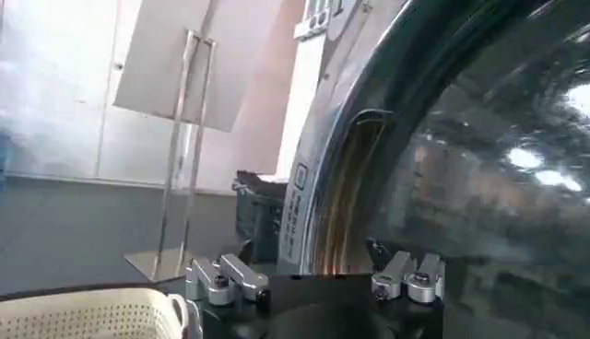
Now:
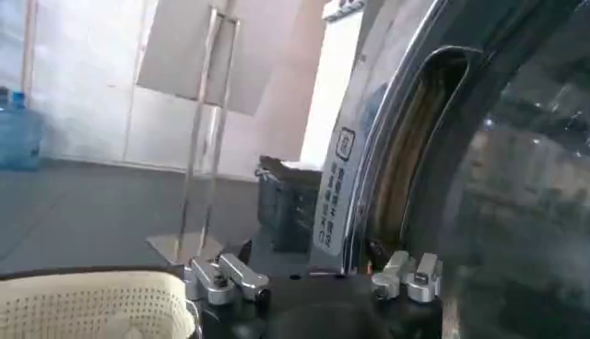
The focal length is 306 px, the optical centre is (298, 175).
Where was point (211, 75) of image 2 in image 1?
[188, 95]
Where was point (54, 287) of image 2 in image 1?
[38, 308]
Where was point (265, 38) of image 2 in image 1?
[240, 58]
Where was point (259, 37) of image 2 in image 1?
[234, 57]
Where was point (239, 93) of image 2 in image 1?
[215, 111]
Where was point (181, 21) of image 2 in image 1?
[158, 44]
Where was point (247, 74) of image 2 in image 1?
[223, 92]
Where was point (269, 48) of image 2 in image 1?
[244, 68]
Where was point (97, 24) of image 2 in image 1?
[66, 40]
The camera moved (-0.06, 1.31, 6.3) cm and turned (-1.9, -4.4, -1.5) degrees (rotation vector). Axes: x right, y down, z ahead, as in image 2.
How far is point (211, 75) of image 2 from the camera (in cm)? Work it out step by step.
Same point in image 1: (188, 95)
Lens distortion: small
Without the rotation = (188, 95) rotated by (1.9, 4.4, 1.5) degrees = (215, 84)
Disparity in y = 84 - 75 = 9 px, too small to triangulate
Estimated depth ≈ 128.8 cm
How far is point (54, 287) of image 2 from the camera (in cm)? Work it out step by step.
Same point in image 1: (38, 308)
Lens distortion: small
Without the rotation = (38, 308) rotated by (1.9, 4.4, 1.5) degrees = (76, 283)
Disparity in x = 76 - 54 = 22 px
Pixels from centre = 76 - 298 = -222 px
Depth = (focal length · move right - pixels from centre · move ahead) / disparity = (306 · (-0.06) - (-222) · 6.3) / 22 = (-18.36 - (-1398.6)) / 22 = 1380.24 / 22 = 62.7 cm
